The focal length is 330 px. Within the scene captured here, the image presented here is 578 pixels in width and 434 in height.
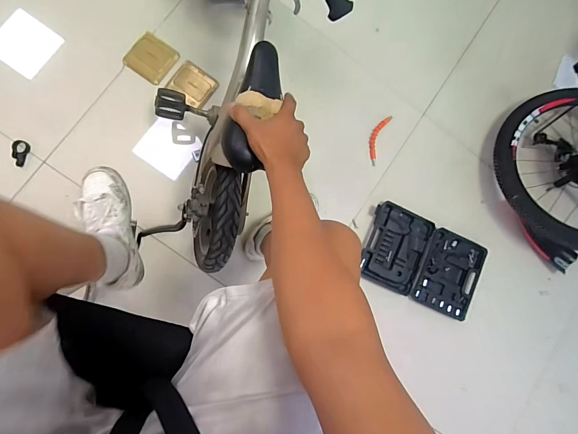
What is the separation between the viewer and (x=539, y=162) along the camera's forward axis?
108.3cm

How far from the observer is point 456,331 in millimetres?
1248

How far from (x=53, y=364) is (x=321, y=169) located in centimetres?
82.1

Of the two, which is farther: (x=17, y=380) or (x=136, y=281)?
(x=136, y=281)

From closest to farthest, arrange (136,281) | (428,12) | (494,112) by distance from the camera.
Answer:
1. (136,281)
2. (494,112)
3. (428,12)

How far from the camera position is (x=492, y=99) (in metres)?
1.043

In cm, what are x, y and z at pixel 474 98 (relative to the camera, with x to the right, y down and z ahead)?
(59.4, -37.9, 107.4)

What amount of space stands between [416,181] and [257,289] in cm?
99.7

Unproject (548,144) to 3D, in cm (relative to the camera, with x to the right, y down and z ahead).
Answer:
(83.9, -23.5, 108.8)

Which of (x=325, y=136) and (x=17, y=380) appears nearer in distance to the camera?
(x=17, y=380)

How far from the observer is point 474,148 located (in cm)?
109.3

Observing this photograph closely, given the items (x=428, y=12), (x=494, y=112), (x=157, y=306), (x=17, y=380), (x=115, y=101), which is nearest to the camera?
(x=17, y=380)

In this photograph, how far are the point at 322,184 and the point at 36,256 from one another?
777mm

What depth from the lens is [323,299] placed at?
326 millimetres

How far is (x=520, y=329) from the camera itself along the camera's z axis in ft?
3.878

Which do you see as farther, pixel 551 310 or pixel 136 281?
pixel 551 310

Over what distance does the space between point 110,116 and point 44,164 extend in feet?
0.707

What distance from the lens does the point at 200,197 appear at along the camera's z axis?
2.330ft

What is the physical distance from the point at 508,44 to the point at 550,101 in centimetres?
22.7

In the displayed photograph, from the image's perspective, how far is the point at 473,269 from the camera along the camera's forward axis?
1051 millimetres

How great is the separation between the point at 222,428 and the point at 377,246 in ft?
2.384

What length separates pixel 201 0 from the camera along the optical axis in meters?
0.969

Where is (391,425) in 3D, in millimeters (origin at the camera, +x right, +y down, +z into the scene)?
(76, 155, 248)
